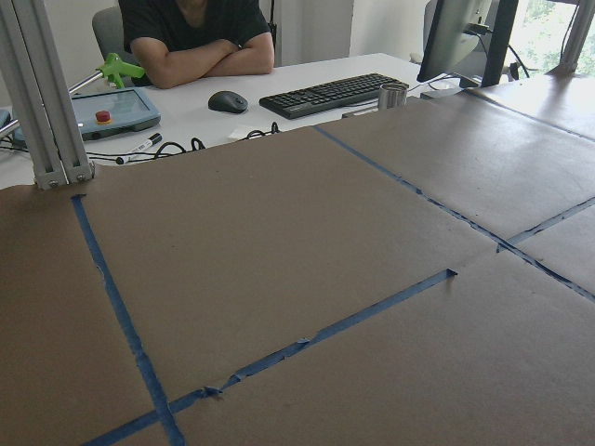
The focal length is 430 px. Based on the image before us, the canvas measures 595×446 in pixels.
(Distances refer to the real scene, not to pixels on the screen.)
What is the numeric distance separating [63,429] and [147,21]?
1.161m

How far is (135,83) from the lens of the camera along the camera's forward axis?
4.037 ft

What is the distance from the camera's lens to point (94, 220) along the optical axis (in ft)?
1.679

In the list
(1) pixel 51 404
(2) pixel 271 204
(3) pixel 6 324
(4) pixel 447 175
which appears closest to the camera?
(1) pixel 51 404

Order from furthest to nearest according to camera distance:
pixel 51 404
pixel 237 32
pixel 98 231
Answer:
pixel 237 32 > pixel 98 231 > pixel 51 404

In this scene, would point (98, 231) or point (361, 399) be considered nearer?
point (361, 399)

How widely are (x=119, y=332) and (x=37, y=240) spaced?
186 millimetres

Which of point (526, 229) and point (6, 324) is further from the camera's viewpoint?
point (526, 229)

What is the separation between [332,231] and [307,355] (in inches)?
7.14

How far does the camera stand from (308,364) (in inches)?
13.85

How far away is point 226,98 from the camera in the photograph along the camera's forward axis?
108.9 centimetres

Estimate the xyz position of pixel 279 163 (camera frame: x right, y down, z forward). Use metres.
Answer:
(-0.028, -0.092, 0.646)

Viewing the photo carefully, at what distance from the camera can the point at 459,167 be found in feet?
2.138

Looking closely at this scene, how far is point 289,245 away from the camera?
48.1 cm

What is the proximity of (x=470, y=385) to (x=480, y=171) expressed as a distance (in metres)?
0.390

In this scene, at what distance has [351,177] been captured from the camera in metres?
0.616

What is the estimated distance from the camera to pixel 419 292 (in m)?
0.425

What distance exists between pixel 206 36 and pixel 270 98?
367 mm

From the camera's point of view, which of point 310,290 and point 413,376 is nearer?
point 413,376

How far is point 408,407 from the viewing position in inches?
12.69

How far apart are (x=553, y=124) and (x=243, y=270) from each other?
2.254 feet

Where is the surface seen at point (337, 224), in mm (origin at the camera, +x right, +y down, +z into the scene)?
(47, -1, 518)

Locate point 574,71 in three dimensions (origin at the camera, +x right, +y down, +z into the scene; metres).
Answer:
(0.695, -0.389, 1.083)
